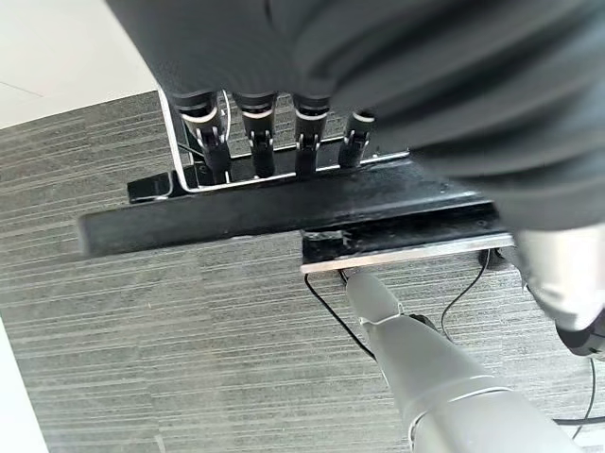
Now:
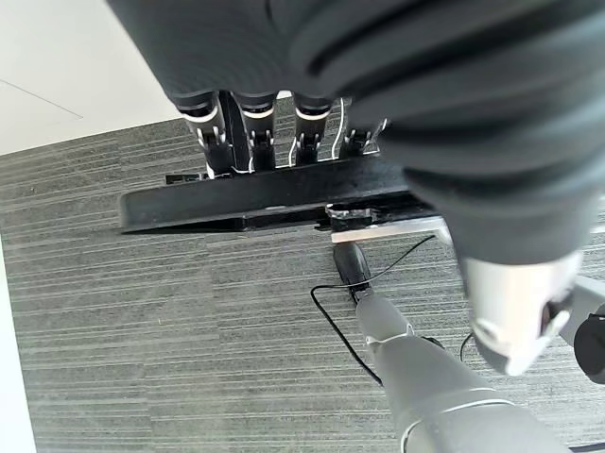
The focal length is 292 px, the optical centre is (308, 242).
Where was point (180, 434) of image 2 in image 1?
[180, 408]
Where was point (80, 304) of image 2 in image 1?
[66, 292]
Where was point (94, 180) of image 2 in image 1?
[63, 164]
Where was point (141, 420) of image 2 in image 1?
[141, 397]
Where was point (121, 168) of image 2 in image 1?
[91, 149]
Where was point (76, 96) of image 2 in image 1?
[32, 76]
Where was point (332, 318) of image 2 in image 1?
[320, 294]
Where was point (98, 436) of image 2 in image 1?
[101, 415]
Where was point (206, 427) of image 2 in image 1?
[205, 399]
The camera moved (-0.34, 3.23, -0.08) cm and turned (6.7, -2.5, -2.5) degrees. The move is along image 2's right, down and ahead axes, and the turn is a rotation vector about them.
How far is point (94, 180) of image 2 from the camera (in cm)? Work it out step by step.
Same point in image 1: (63, 164)
Lens distortion: small
With the camera's turn undone = (63, 164) rotated by (-6.7, 2.5, 2.5) degrees = (92, 192)
Shift in y = 192 − 180 = 12 px
Pixels from centre = 192 − 242 = -50 px
Depth = (focal length × move down − pixels from centre × move ahead) / shift = (292 × 3.23 − (-50) × (-0.08)) / 12 = (943.16 − 4) / 12 = 939.16 / 12 = 78.3 cm
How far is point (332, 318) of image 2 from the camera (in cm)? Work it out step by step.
Same point in image 1: (320, 294)
Lens distortion: small
With the camera's turn undone = (320, 294) rotated by (-6.7, 2.5, 2.5) degrees = (330, 331)
Shift in y = 331 − 318 = 13 px
Pixels from centre = 331 − 242 = 89 px
Depth = (focal length × move down − pixels from centre × move ahead) / shift = (292 × 3.23 − 89 × (-0.08)) / 13 = (943.16 − (-7.12)) / 13 = 950.28 / 13 = 73.1 cm
